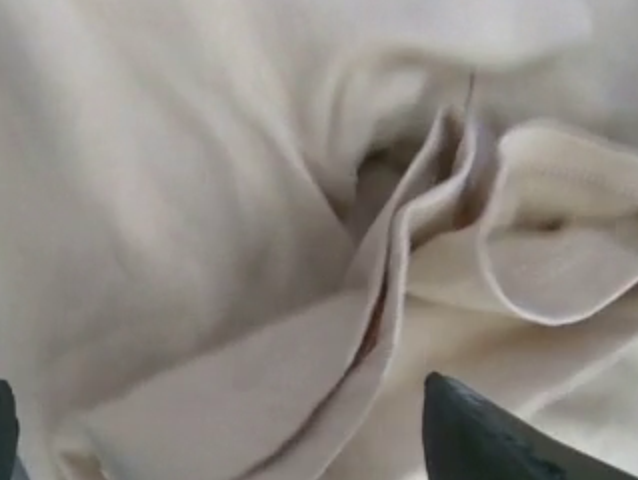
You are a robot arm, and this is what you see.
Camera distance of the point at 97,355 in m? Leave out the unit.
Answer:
0.181
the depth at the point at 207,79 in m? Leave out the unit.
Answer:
0.188
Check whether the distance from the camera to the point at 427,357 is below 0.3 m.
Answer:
Yes
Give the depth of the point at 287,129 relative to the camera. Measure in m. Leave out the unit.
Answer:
0.196
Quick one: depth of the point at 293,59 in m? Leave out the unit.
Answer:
0.197
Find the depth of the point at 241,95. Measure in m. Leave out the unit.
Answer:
0.191
